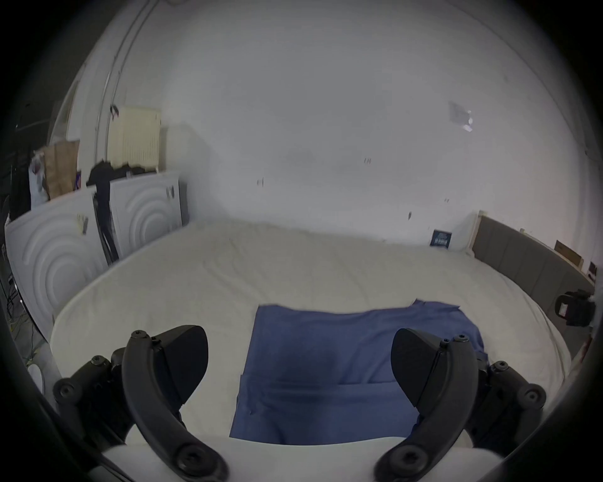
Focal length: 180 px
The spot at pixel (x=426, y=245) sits 40 inches from the camera.
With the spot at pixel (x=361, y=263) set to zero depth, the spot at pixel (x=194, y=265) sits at -6 inches.
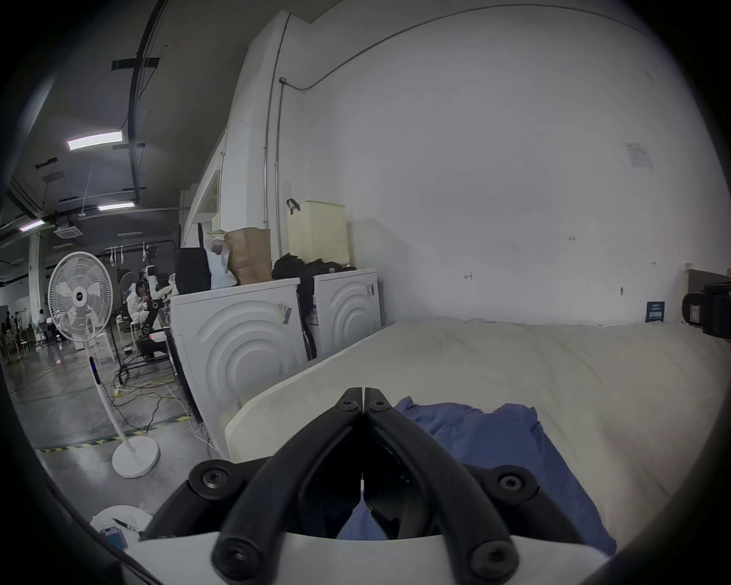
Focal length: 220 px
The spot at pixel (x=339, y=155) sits 66 inches from the camera.
